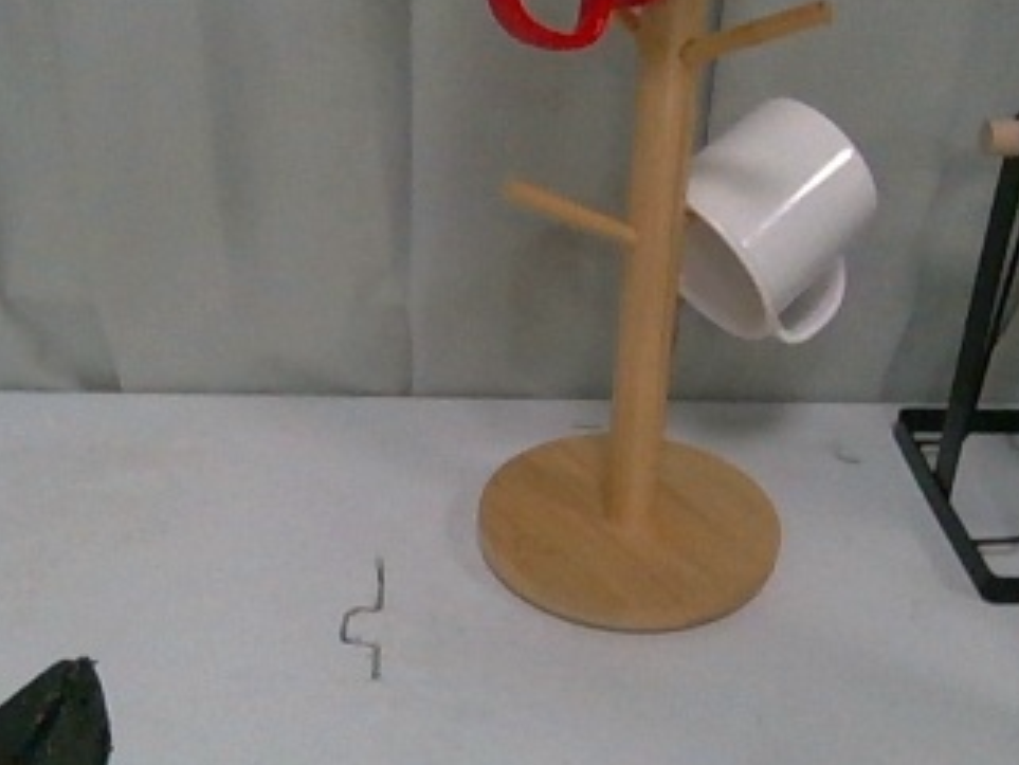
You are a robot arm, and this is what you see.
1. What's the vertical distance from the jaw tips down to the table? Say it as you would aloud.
Ten inches.
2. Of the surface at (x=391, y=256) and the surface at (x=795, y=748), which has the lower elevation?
The surface at (x=795, y=748).
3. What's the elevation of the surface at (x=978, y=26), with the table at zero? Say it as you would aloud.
Eight inches.
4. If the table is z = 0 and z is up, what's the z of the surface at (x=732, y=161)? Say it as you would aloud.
Six inches.
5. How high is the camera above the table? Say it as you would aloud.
Thirteen inches.
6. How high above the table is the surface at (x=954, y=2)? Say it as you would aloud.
Eight inches.
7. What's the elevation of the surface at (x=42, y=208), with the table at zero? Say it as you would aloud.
Four inches.
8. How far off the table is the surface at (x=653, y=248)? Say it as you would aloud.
Six inches.
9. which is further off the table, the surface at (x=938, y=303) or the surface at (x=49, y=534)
The surface at (x=938, y=303).
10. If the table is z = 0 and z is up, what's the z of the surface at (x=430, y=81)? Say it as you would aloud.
Seven inches.
